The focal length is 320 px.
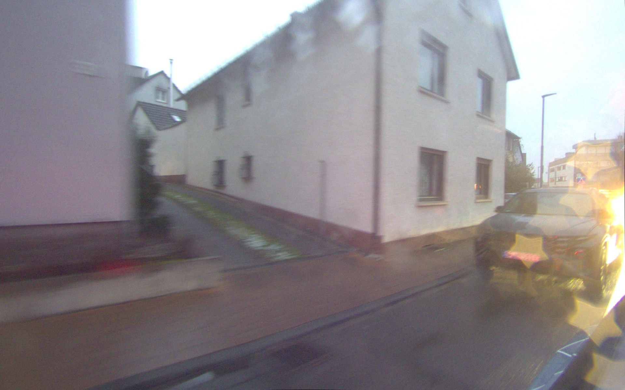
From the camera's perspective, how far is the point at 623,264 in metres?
6.85

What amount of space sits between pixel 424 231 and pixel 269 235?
3863 millimetres

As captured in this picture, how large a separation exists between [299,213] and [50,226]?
606 centimetres

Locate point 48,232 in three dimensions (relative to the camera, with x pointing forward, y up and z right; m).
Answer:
(3.90, -0.48, -3.14)

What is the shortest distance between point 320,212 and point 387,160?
2.47 meters

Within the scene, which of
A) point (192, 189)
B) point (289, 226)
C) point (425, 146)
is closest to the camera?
point (425, 146)

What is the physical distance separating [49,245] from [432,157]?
26.5 ft

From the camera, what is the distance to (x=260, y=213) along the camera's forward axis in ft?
32.7

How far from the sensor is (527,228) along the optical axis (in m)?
5.32

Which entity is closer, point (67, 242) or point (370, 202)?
point (67, 242)

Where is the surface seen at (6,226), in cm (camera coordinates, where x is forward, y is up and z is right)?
(369, -38, -344)

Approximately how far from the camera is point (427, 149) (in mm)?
8218

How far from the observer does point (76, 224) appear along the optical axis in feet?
13.5

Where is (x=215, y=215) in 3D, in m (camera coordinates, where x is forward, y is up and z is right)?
(9.11, -0.65, -2.62)

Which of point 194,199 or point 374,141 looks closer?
point 374,141

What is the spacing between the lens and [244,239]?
279 inches

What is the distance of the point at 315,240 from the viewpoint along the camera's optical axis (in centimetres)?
752

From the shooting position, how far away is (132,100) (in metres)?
4.76

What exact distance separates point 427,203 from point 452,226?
1.79 meters

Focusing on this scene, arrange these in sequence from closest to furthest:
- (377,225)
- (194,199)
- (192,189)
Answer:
1. (377,225)
2. (194,199)
3. (192,189)

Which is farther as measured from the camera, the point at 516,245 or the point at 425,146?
the point at 425,146

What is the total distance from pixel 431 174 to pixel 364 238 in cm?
283

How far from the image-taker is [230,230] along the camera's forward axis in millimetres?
7715
